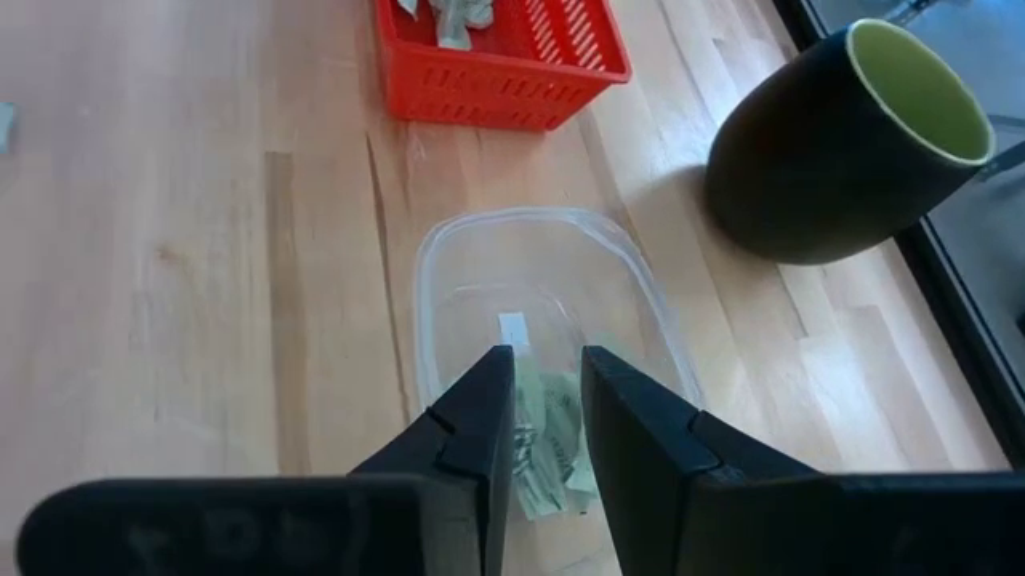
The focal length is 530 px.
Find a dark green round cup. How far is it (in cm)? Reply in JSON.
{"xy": [856, 138], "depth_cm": 22.0}
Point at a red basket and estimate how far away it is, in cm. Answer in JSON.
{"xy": [556, 26], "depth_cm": 28.1}
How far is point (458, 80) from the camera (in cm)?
22.2
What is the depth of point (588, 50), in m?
0.26
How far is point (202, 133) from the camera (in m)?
0.21
